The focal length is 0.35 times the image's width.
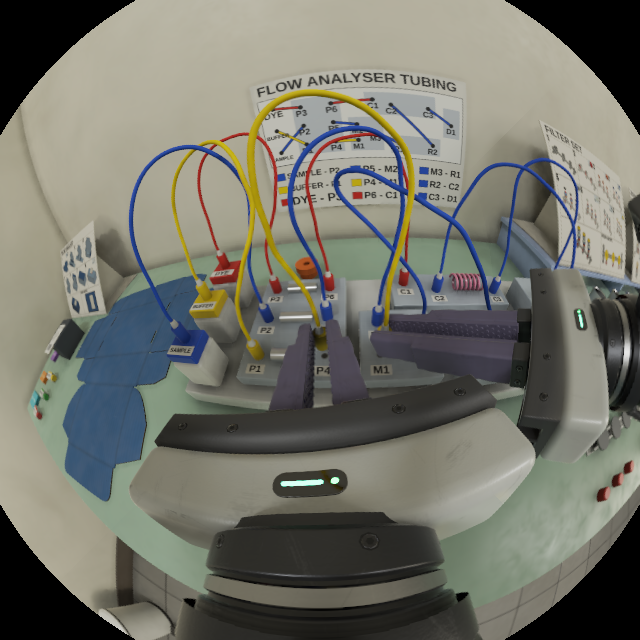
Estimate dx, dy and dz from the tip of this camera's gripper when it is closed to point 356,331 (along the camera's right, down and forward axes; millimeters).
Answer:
(45, 2, 66)

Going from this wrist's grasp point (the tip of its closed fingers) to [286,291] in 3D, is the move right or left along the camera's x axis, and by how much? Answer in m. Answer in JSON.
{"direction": "left", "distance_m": 0.048}

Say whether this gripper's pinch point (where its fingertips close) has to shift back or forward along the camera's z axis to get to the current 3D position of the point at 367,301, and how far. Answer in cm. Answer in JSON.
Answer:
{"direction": "forward", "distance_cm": 9.8}

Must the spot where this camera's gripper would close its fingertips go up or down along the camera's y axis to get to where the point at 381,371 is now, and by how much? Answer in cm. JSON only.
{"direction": "down", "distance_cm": 3.9}

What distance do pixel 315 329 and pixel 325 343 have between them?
0.059 ft

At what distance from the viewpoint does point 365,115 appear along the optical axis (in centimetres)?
28.5

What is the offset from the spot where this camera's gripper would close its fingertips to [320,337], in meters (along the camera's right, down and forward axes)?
(0.000, 0.003, -0.009)

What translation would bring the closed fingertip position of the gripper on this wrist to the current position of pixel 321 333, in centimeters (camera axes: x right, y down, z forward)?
(0.1, -0.1, -0.7)

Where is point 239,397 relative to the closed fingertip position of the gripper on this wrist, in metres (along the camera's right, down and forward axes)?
(-0.092, 0.076, 0.025)

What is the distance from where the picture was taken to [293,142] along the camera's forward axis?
0.339 m

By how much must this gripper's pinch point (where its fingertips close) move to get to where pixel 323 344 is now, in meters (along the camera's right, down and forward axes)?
(0.003, 0.010, 0.000)

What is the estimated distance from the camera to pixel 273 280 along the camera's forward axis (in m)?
0.300

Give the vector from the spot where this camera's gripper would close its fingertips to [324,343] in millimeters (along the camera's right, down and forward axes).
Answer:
(4, 9, -1)

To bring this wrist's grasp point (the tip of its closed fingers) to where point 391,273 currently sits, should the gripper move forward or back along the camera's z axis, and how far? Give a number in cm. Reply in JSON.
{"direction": "back", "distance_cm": 5.5}

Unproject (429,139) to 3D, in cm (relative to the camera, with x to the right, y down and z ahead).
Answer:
(21.6, -35.6, 29.9)

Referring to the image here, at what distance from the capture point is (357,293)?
1.048ft

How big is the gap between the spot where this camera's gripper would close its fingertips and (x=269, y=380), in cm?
7.7

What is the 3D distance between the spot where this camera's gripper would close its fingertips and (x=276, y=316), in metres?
0.097

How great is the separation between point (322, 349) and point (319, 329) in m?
0.026
